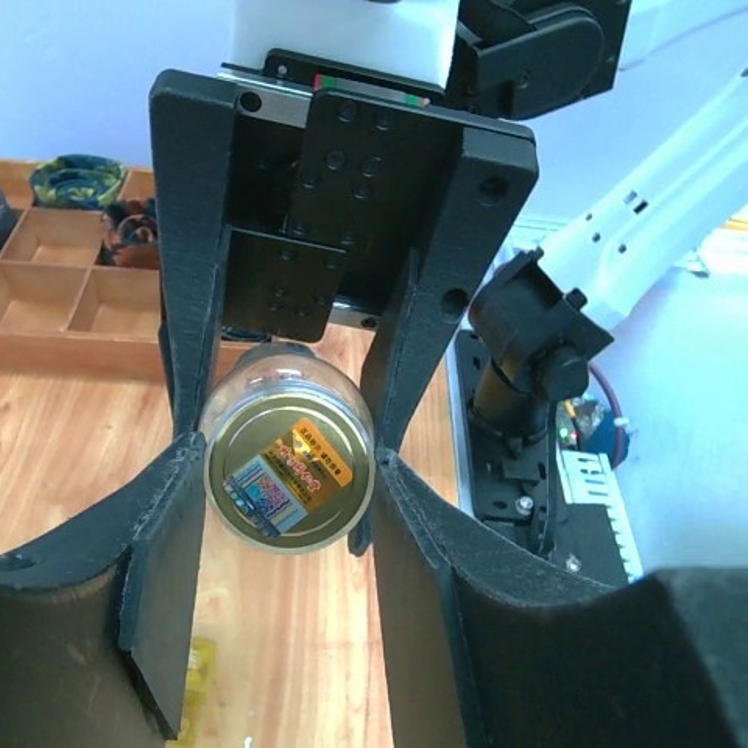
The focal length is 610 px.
How far is the vial displaced sideways from the gripper fingers (centimeters)? Answer: 0.1 cm to the left.
